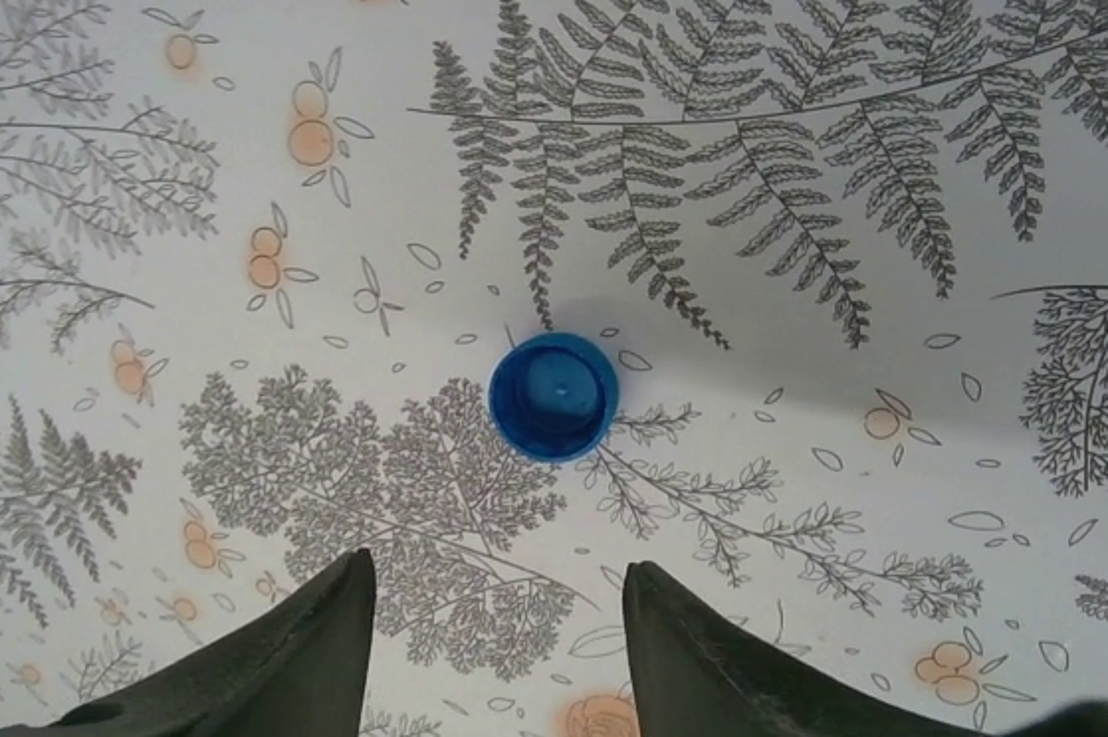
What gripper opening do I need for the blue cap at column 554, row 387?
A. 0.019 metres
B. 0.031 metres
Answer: B
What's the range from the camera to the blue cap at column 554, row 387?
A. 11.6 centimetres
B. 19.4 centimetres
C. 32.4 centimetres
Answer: B
